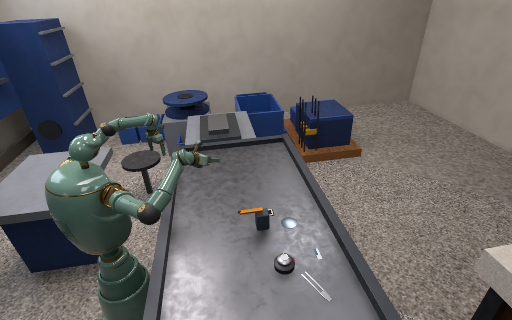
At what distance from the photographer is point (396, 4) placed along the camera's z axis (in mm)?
5142

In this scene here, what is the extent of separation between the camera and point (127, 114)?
5330 mm

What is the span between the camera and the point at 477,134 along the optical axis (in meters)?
4.623

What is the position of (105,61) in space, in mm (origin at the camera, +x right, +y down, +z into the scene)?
(-2533, -1658, 4830)

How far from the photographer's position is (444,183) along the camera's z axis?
3.558 metres

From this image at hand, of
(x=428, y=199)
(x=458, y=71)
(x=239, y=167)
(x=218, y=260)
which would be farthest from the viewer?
(x=458, y=71)

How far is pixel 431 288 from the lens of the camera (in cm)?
233.9

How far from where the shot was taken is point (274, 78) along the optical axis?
5.447 metres

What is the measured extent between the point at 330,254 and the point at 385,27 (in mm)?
5172

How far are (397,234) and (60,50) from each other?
5.146 metres

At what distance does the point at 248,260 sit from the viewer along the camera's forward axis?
156.1 cm

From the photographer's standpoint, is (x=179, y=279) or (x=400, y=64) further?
(x=400, y=64)

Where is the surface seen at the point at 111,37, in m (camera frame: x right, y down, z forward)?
(-2.352, -1.994, 4.670)

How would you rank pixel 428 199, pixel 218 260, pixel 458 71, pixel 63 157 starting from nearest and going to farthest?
1. pixel 218 260
2. pixel 63 157
3. pixel 428 199
4. pixel 458 71

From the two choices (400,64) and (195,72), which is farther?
(400,64)

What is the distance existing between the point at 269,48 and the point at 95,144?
4.357 m

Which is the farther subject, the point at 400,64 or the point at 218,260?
the point at 400,64

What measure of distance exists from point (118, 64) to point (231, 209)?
13.644 feet

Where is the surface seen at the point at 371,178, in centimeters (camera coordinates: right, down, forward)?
(149.2, 23.9, 370.8)

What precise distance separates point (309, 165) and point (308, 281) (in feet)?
8.866

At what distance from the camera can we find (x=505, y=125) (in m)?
4.159

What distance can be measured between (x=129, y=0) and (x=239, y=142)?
3.437 m

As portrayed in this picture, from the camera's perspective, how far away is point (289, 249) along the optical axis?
5.304ft
